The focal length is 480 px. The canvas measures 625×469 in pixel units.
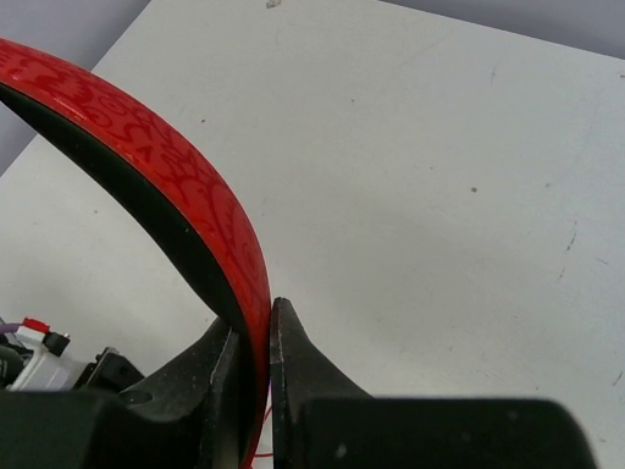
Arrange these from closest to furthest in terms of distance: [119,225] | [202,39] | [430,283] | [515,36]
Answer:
1. [430,283]
2. [515,36]
3. [119,225]
4. [202,39]

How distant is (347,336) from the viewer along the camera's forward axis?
20.18 inches

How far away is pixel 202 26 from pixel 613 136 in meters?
0.638

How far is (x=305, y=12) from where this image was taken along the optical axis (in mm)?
753

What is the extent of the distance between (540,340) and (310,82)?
1.461 ft

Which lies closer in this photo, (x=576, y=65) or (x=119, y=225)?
(x=576, y=65)

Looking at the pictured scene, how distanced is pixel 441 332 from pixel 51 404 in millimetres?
486

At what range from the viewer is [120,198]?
0.342ft

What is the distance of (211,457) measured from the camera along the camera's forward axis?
7.2 centimetres

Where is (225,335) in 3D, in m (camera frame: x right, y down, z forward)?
(-0.021, 0.024, 0.112)

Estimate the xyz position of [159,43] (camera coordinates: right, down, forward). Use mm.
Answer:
(-269, -335, 834)

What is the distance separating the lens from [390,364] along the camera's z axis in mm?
487

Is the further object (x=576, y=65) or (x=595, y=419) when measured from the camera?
(x=576, y=65)

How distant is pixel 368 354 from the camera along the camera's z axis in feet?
1.633

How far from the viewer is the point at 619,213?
0.490m

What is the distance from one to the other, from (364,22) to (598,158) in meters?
0.369

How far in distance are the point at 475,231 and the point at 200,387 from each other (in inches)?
19.03

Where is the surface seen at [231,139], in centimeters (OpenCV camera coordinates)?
(-11.7, -13.5, 68.5)

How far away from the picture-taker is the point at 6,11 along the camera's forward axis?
0.741m

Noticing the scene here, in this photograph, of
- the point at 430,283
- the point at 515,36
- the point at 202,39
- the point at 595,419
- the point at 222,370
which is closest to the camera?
the point at 222,370

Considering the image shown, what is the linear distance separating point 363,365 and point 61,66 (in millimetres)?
439

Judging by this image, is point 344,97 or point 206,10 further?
point 206,10

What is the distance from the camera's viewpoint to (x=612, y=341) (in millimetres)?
442
